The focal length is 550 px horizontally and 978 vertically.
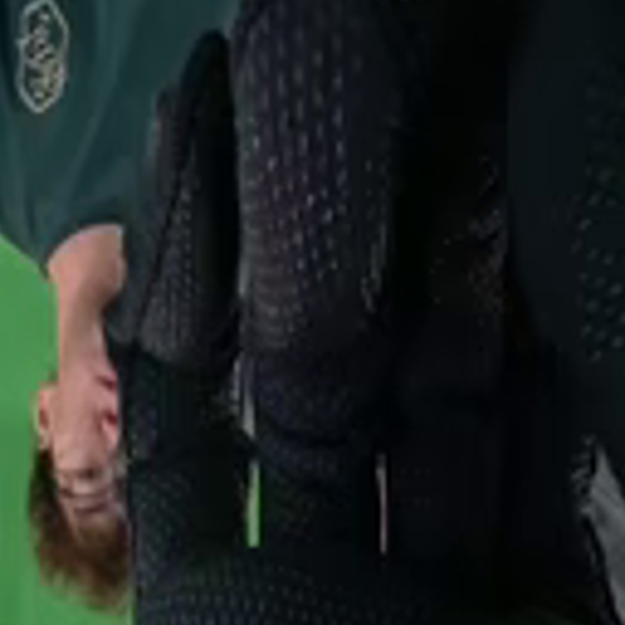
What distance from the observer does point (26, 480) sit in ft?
4.381

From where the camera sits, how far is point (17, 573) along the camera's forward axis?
4.482 ft

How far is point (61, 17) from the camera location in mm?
684

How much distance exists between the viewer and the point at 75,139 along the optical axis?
2.376 feet

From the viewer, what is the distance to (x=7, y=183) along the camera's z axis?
73.2 cm

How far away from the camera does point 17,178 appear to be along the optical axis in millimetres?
728

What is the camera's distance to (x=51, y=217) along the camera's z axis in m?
0.749

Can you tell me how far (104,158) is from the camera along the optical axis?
2.426 ft
